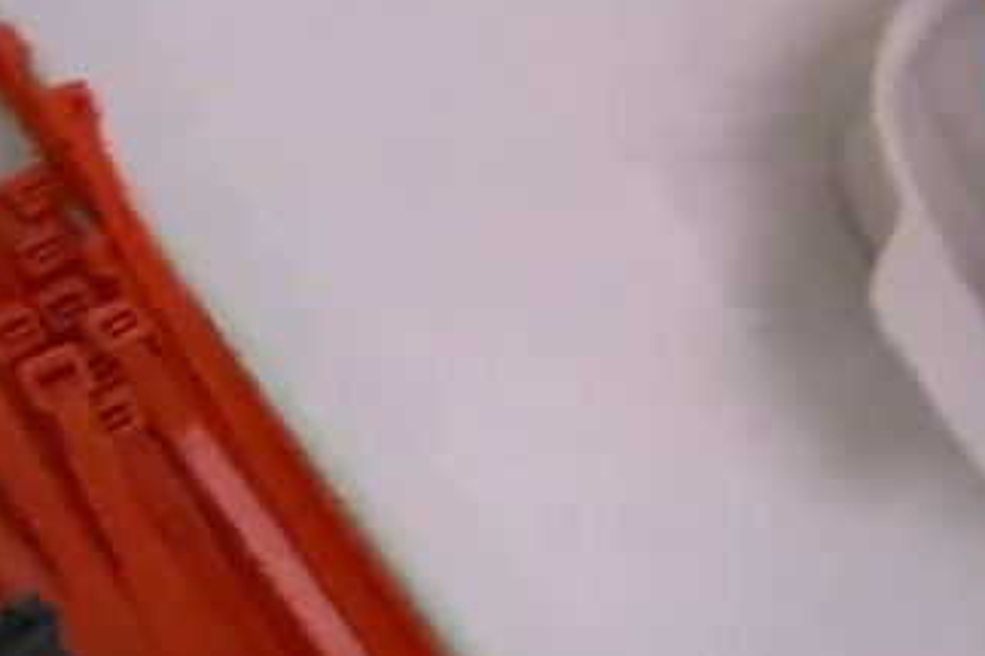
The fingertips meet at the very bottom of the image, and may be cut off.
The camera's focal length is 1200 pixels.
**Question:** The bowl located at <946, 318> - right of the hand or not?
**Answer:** yes

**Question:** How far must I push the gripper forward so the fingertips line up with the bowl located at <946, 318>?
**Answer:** 5.9 in

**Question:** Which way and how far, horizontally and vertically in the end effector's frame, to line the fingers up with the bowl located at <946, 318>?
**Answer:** right: 2.5 in, down: 2.3 in

